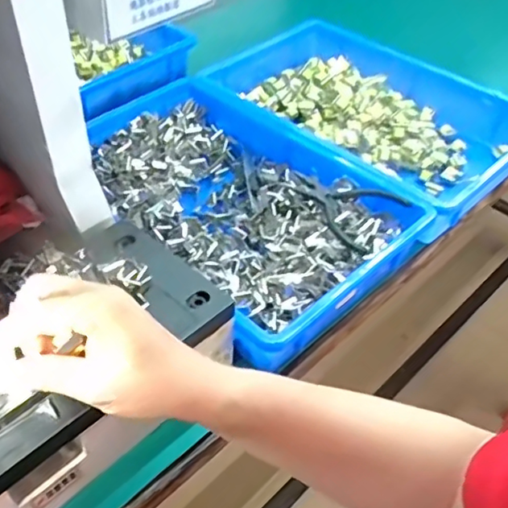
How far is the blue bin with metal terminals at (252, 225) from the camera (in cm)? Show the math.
Edges: (149, 92), (344, 317)
True span ≈ 31.3 cm
Apparent span = √((344 − 149)² + (317 − 92)²) = 298 px
Focal length ≈ 570 px
Depth = focal length × true span ÷ apparent span = 570 × 31.3 ÷ 298 = 59.9 cm
